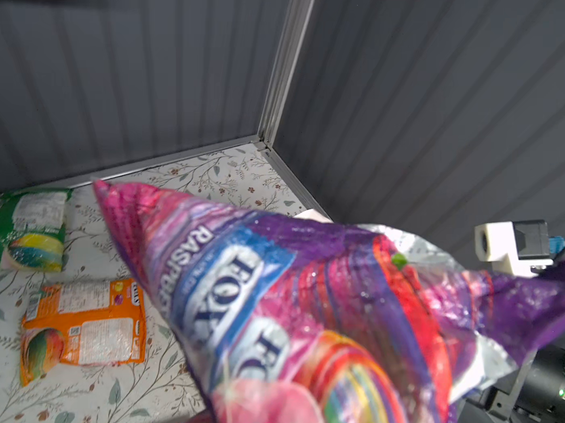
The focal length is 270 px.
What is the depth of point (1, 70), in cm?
37.3
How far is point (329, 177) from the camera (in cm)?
72.7
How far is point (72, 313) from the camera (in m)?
0.390
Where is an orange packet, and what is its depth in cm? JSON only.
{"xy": [84, 327], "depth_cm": 38.6}
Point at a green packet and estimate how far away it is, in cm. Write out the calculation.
Position in the image: (17, 230)
Endpoints: (7, 268), (13, 193)
Span in pixels = √((13 − 7)² + (268 − 193)²) = 75 px
Actual span ≈ 11.3 cm
Distance from the camera = focal length × actual span ÷ span in pixels = 270 × 11.3 ÷ 75 = 40.7 cm
